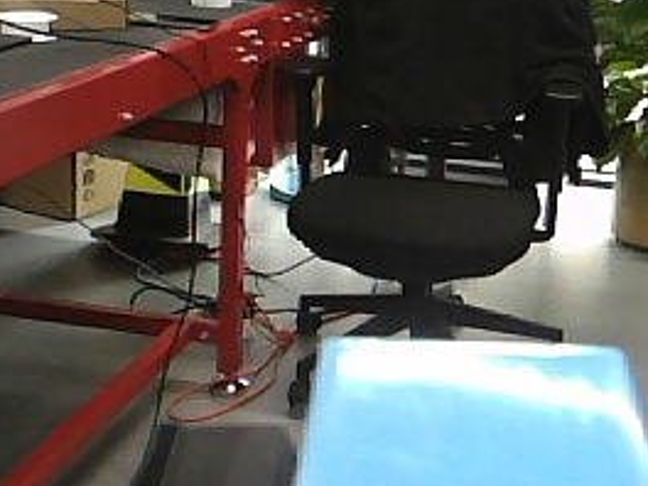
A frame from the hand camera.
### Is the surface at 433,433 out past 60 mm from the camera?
yep

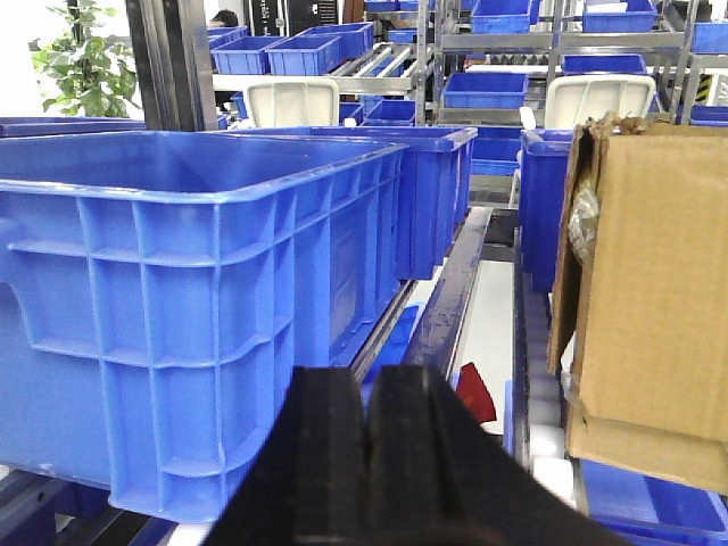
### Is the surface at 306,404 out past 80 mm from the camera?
yep

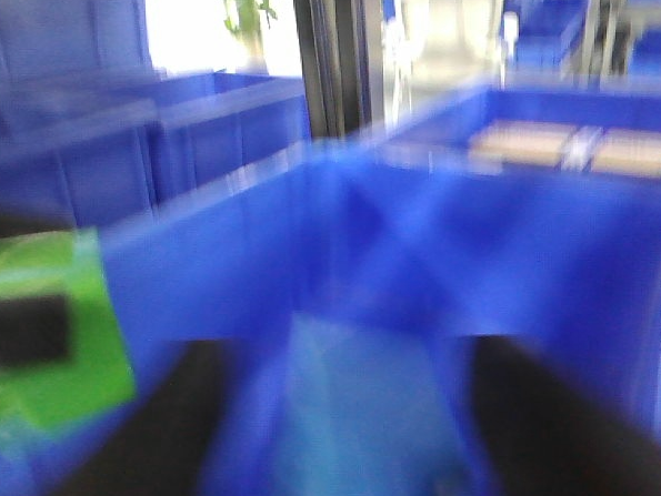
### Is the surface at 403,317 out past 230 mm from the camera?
yep

